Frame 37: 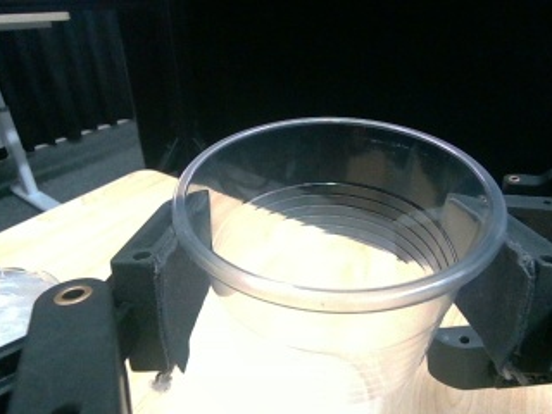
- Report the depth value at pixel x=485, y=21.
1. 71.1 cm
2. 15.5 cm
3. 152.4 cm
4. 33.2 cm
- 1
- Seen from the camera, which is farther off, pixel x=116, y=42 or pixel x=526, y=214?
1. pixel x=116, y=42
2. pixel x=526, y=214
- 1
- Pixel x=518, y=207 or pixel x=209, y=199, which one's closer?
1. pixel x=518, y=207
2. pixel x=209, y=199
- 2
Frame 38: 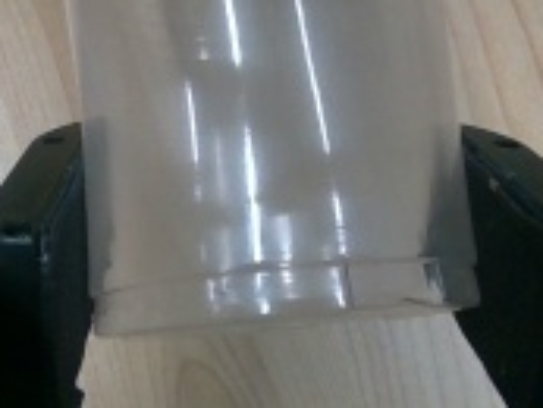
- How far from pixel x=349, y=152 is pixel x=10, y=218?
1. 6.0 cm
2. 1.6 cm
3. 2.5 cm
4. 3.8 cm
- 4
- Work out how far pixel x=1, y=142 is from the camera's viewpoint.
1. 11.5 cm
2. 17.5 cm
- 2
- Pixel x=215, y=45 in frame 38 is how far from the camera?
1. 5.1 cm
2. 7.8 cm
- 2
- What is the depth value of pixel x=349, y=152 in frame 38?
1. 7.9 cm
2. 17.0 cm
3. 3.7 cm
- 1
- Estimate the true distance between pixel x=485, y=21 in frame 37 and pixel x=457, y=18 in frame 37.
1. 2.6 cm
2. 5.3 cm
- 2
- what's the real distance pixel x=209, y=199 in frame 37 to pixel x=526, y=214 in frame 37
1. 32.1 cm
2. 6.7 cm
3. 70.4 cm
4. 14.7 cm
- 4
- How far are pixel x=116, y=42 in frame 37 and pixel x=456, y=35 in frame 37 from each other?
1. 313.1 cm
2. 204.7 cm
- 2
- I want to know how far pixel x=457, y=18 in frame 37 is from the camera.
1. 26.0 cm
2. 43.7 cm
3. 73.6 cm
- 3
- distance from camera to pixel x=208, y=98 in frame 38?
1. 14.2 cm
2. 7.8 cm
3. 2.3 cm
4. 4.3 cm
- 2
